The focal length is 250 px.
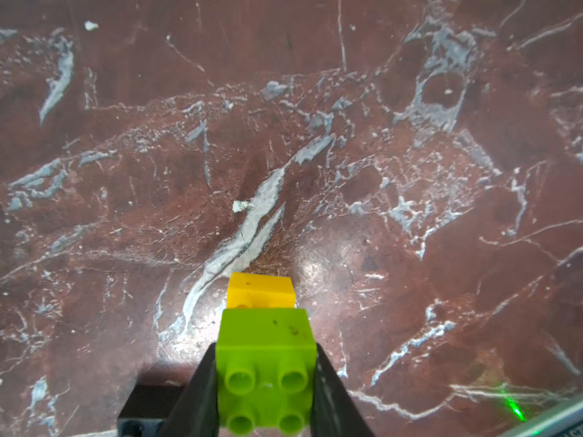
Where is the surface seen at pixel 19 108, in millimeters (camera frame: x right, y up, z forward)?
(-128, 48, 100)

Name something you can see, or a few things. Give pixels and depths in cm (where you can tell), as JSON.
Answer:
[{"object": "yellow brick", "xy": [259, 291]}, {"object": "lime green lego brick", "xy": [265, 370], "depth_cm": 7.4}]

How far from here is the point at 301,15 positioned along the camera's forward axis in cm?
11.3

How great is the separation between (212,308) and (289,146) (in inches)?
3.53

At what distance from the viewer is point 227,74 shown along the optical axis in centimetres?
11.2

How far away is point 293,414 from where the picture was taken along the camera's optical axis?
75 millimetres

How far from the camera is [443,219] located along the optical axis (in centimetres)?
14.0

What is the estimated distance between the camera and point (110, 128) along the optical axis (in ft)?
0.35

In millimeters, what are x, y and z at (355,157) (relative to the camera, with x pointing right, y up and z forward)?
(31, 29, 128)

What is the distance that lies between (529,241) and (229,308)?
165mm

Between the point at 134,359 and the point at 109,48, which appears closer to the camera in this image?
the point at 109,48

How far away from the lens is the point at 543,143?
0.14 meters

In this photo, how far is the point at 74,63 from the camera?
0.331 feet

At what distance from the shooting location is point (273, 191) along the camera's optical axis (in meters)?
0.12

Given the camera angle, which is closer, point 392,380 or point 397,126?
point 397,126

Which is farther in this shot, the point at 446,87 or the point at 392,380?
the point at 392,380

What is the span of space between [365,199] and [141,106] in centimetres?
11.9

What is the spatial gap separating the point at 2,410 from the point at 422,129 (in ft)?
0.89
